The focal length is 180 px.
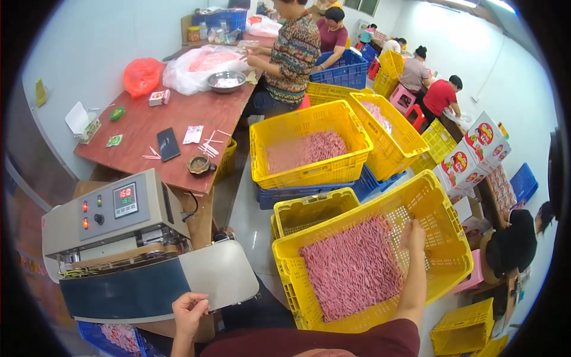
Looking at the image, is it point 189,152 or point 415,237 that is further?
point 189,152

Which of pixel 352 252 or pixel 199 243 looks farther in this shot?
pixel 352 252

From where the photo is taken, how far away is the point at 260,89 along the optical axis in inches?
45.48

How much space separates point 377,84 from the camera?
2729 millimetres

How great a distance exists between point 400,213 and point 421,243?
1.089ft

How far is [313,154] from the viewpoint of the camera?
110.8cm

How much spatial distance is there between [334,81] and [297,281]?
160.6cm

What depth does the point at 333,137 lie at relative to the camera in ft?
3.719

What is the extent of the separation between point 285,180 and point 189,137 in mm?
489

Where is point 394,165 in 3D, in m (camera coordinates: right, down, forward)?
(0.657, -0.051, 0.949)

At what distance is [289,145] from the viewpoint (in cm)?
118.7

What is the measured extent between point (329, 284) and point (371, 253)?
0.211m

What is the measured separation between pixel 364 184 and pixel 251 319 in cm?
111.1

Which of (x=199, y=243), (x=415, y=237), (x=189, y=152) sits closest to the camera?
(x=415, y=237)

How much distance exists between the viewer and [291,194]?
104.7cm

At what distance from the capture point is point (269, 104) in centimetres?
102.4

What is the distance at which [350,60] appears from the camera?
5.277 ft

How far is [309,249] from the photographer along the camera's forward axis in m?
0.710

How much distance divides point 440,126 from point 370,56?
3.224 metres

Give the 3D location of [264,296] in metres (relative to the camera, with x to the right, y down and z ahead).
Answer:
(-0.060, 0.370, 0.459)

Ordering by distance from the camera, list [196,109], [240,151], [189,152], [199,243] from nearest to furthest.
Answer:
[199,243]
[189,152]
[196,109]
[240,151]

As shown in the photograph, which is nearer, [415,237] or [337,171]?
[415,237]

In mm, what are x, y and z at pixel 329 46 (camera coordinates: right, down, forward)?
(449, -1283, 1456)
